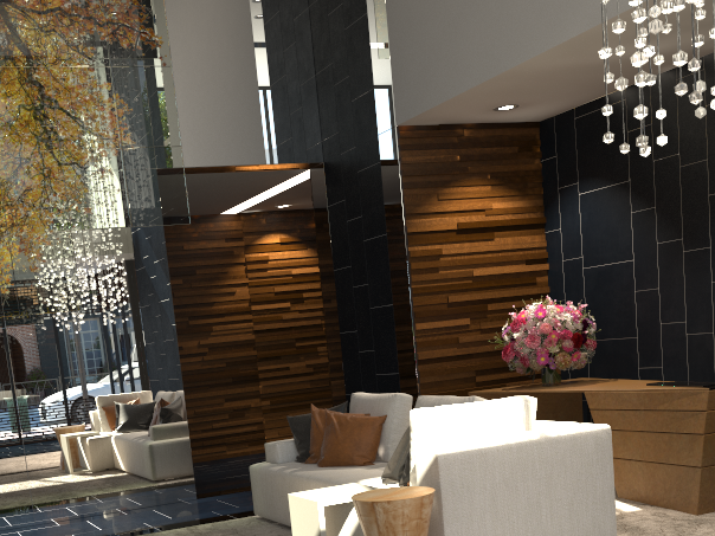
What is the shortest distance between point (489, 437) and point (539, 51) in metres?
2.57

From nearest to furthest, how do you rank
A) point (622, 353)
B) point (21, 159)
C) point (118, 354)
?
point (21, 159) → point (622, 353) → point (118, 354)

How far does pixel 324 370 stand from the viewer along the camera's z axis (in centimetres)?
1251

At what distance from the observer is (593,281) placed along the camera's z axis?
27.1 ft

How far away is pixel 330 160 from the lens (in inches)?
369

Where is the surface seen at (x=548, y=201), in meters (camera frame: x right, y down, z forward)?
(1.54, -0.50, 8.76)

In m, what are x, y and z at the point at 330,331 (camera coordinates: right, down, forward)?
(-0.24, 0.59, 9.60)

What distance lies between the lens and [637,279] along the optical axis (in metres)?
7.81

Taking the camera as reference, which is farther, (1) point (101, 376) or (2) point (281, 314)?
(2) point (281, 314)

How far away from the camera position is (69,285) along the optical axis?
7.51 m

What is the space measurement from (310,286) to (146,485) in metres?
4.51

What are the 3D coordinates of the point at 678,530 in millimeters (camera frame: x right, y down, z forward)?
(1799, 1445, 5636)

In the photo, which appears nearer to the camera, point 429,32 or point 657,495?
point 657,495

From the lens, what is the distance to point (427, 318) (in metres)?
8.26

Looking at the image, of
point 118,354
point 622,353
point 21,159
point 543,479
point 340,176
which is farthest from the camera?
point 340,176

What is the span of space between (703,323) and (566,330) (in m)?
0.91

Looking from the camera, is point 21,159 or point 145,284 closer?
point 21,159

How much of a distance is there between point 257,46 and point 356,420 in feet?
13.0

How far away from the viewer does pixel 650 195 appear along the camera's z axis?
7.70 metres

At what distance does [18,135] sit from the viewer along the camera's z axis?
7484 mm

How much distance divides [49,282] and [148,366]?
1.45 metres

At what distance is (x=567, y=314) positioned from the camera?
765 centimetres

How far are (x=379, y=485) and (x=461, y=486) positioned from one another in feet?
2.78
